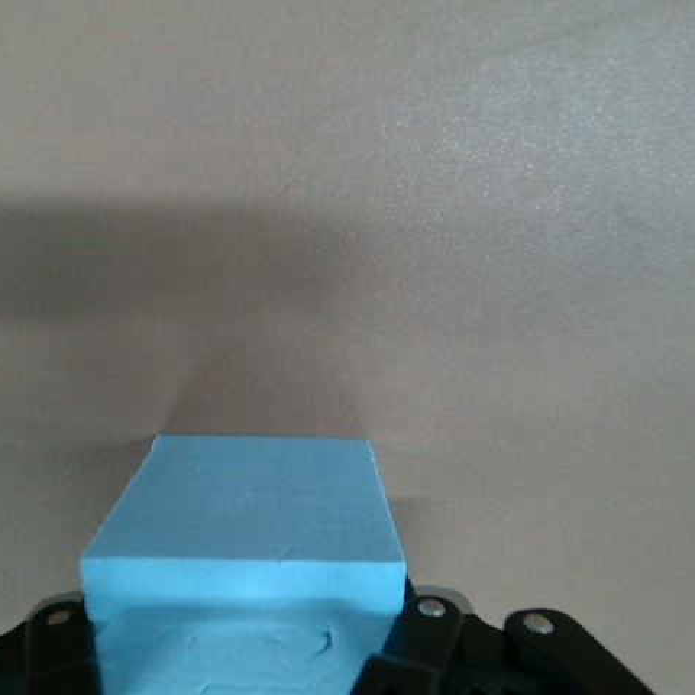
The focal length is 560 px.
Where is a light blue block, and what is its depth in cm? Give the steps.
Location: (242, 571)
Edge pixels: (81, 565), (404, 565)
Size in the image = 404 - 81 = 323 px
Real size: about 6.2 cm
Depth = focal length * real size / size in the image = 560 * 6.2 / 323 = 10.7 cm
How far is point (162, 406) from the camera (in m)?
0.157
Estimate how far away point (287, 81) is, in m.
0.135
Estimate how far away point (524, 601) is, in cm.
17.3
